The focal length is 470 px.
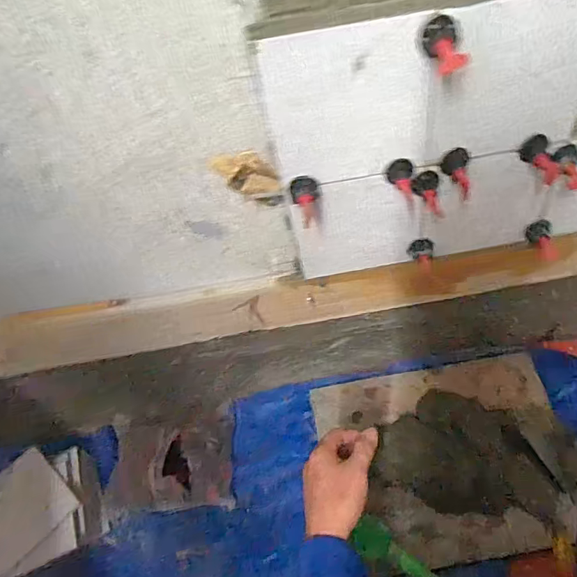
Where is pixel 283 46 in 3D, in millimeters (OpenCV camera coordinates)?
(-2, -187, 374)

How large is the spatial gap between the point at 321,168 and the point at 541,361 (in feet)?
2.043

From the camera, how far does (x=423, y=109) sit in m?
0.423

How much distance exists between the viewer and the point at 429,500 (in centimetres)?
74.7

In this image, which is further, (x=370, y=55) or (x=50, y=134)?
(x=50, y=134)

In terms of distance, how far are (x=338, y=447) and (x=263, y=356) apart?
1.064ft

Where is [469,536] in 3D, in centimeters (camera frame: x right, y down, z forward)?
(29.0, 39.6, 70.3)

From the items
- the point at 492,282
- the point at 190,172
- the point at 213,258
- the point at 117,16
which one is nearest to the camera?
the point at 117,16

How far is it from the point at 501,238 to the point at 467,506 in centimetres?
44.9

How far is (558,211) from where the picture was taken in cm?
54.5

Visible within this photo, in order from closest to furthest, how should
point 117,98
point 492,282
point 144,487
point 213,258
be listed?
point 117,98
point 213,258
point 492,282
point 144,487

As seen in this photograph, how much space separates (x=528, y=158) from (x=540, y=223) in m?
0.119

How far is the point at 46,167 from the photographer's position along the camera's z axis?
18.85 inches

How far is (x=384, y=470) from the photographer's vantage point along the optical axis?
77.5 centimetres

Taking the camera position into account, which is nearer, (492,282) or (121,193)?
(121,193)

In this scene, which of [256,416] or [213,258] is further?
[256,416]

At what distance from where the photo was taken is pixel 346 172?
47.6cm

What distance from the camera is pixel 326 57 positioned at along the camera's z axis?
381 mm

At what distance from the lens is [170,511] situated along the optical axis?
2.675 ft

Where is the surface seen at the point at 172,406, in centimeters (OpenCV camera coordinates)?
(-20.2, 21.4, 86.1)

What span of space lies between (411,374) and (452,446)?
14.8 cm

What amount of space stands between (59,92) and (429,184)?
1.145 ft

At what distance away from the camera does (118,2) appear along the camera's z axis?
37.1 centimetres
